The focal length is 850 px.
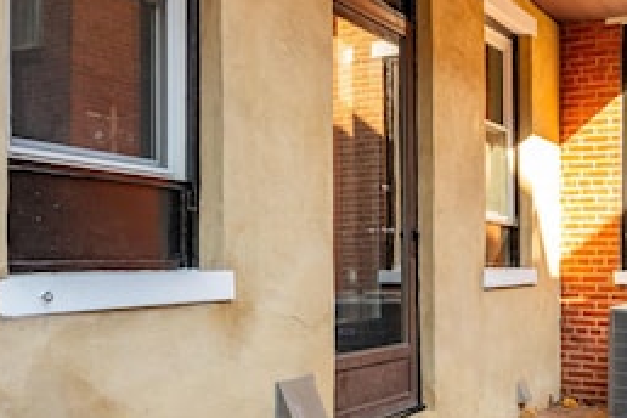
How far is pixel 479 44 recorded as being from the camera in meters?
6.07

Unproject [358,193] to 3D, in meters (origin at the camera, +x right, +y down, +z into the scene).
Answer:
(0.28, -0.09, 4.97)

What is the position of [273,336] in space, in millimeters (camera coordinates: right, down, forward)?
(-175, 599, 3984)

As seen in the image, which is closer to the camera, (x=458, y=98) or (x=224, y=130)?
(x=224, y=130)

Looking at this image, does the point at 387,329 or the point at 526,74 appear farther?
the point at 526,74

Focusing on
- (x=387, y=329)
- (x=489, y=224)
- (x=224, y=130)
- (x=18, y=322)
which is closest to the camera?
(x=18, y=322)

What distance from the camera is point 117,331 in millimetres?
3237

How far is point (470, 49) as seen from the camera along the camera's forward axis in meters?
5.94

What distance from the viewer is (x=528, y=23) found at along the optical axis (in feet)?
22.2

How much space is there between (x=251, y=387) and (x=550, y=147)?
4276mm

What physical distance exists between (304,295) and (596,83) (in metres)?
4.18

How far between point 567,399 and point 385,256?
2.97 meters

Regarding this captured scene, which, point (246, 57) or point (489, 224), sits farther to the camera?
point (489, 224)

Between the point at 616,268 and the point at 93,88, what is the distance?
5.04 metres

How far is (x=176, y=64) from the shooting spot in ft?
12.3

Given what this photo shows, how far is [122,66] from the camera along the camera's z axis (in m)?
3.61

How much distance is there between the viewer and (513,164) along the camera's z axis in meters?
6.90

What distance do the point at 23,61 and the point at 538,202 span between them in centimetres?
480

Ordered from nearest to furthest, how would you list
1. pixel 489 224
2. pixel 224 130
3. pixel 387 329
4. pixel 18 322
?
pixel 18 322 < pixel 224 130 < pixel 387 329 < pixel 489 224

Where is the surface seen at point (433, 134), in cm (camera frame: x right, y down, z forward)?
(78, -47, 540)

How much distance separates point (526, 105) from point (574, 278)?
1601mm

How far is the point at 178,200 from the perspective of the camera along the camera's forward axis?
12.4 ft

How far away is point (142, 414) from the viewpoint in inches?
130
